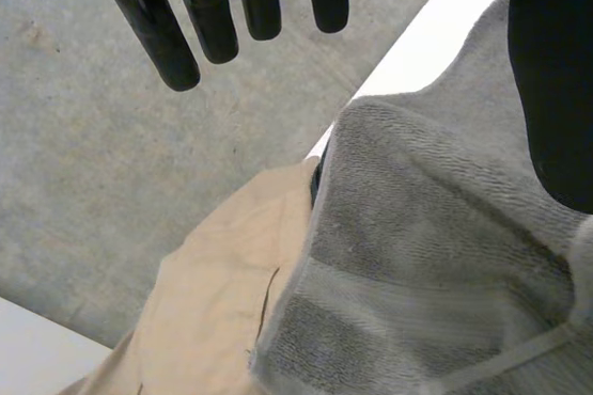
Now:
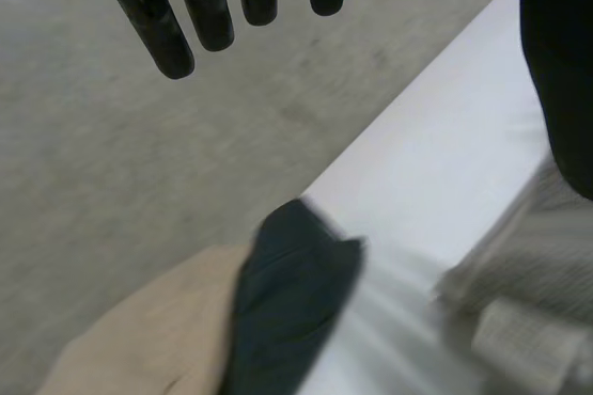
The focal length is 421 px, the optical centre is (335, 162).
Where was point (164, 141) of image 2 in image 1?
[203, 77]
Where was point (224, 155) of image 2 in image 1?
[261, 85]
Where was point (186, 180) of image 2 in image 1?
[229, 113]
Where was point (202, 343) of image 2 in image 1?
[294, 236]
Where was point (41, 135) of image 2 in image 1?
[89, 82]
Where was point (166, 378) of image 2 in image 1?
[269, 267]
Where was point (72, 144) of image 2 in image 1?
[119, 89]
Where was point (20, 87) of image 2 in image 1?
[62, 37]
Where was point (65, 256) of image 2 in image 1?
[131, 194]
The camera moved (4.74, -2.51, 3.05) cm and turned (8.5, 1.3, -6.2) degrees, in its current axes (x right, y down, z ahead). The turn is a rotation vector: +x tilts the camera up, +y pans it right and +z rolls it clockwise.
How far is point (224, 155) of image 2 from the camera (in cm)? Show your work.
Same point in image 1: (261, 85)
Lens distortion: small
Corrected for the turn = (261, 85) rotated by (-8.5, -1.3, 6.2) degrees = (258, 140)
Shift in x = 258 − 224 = 34 px
Pixels from centre = 258 − 335 = -77 px
Depth = (focal length × move right − pixels from centre × move ahead) ÷ shift = (421 × 4.74 − (-77) × 3.05) ÷ 34 = (1995.54 − (-234.85)) ÷ 34 = 2230.39 ÷ 34 = 65.6 cm
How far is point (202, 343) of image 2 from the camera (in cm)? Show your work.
Same point in image 1: (294, 236)
Lens distortion: small
Corrected for the turn = (294, 236) rotated by (-8.5, -1.3, 6.2) degrees = (271, 297)
Shift in x = 271 − 202 = 69 px
Pixels from centre = 271 − 335 = -64 px
Depth = (focal length × move right − pixels from centre × move ahead) ÷ shift = (421 × 4.74 − (-64) × 3.05) ÷ 69 = (1995.54 − (-195.2)) ÷ 69 = 2190.74 ÷ 69 = 31.7 cm
